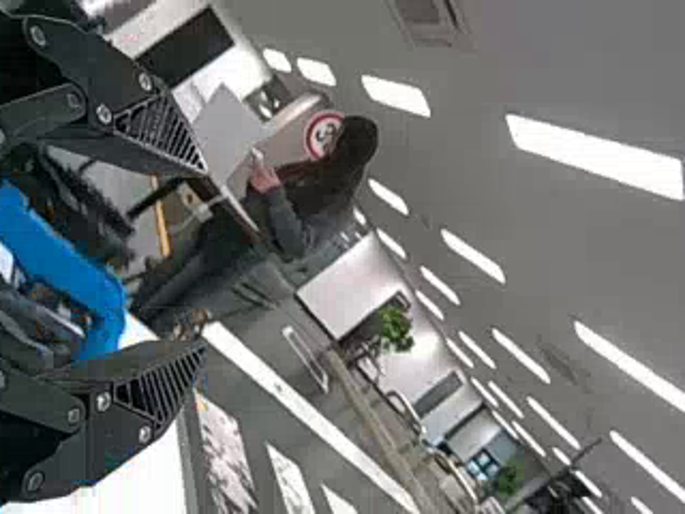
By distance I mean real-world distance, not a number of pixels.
Q: distance between the point at (538, 133) and the point at (264, 482)? No need to be exact. Say it as you would aloud.
Answer: Two hundred seventy-five centimetres.
Of the two, the point at (675, 472) and the point at (264, 482), which one is farther back?
Answer: The point at (675, 472).
Please estimate how far the point at (302, 187) lies from the point at (332, 163). No need to be exact. Say it as you would aloud.
Answer: Sixteen centimetres.
Range to the point at (332, 163)? No need to be exact. Say it as you would aloud.
Answer: One hundred eighty-eight centimetres.
